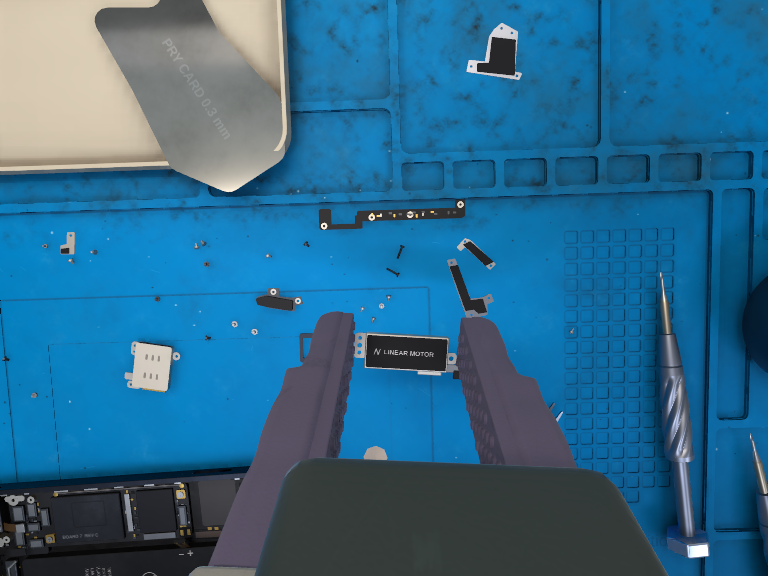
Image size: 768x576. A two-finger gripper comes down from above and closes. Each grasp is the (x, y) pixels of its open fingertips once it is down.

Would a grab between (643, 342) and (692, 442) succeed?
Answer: No

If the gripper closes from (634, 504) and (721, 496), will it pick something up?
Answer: Yes

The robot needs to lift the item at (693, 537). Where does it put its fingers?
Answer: [[631, 413], [708, 408]]

